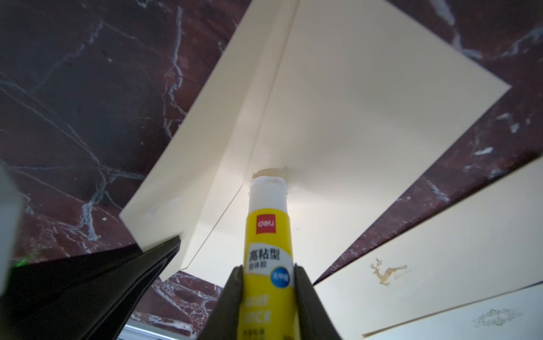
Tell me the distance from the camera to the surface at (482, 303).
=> About 15.9 cm
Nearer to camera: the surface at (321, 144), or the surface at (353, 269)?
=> The surface at (321, 144)
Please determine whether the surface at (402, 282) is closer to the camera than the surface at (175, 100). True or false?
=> False
